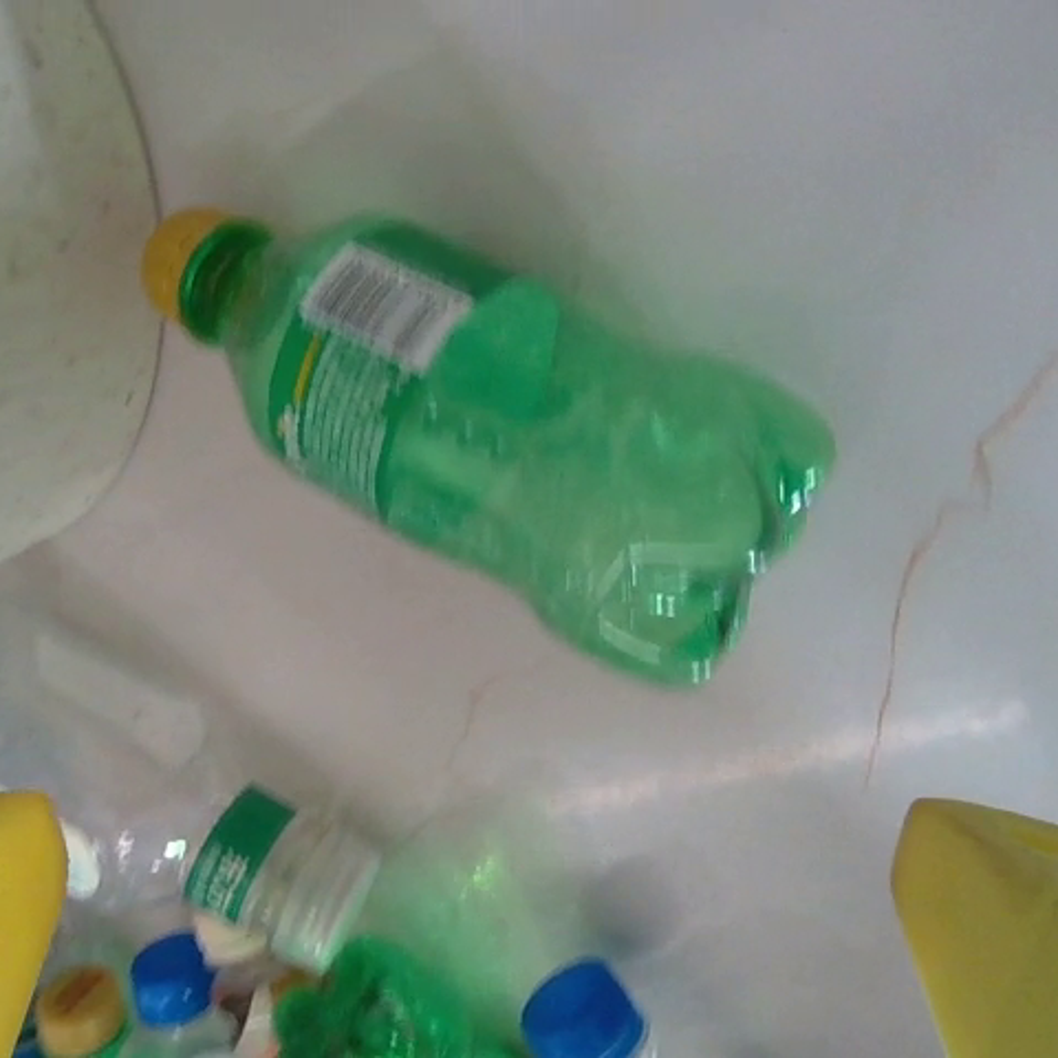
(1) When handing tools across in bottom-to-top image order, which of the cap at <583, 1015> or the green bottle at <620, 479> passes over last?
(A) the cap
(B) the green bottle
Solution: (B)
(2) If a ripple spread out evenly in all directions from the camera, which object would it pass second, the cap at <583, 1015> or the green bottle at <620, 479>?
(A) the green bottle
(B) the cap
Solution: (B)
